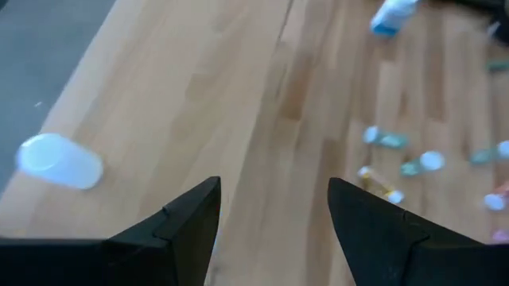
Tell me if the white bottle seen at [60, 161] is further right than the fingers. no
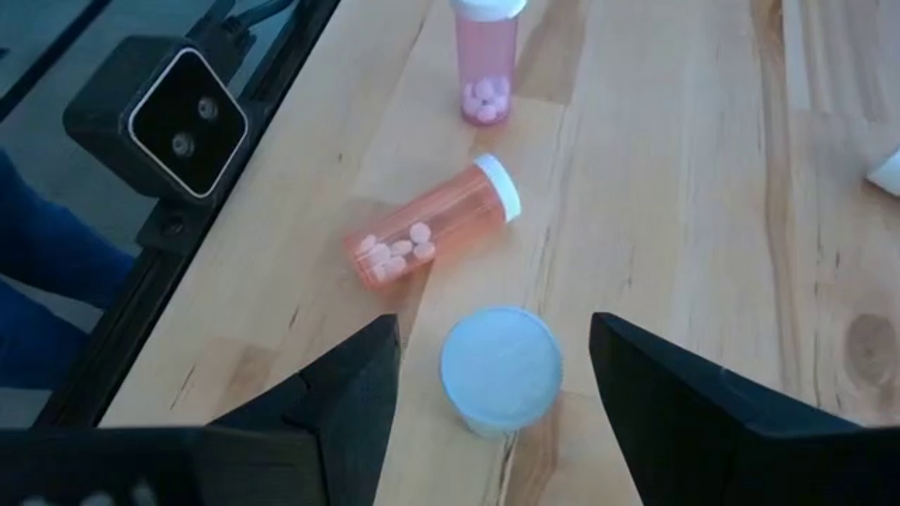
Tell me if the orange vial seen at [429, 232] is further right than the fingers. no
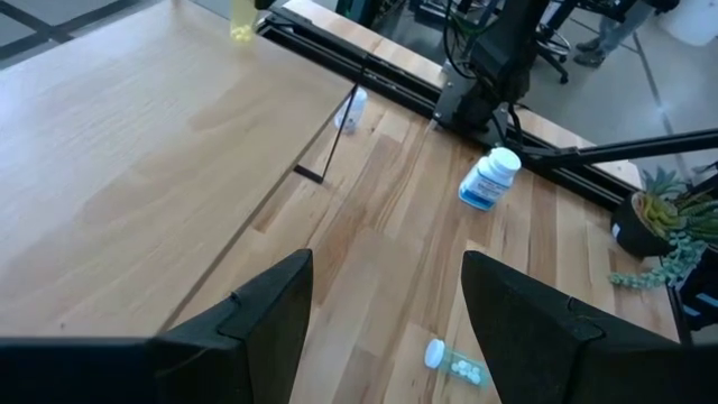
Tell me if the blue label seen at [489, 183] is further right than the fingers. yes
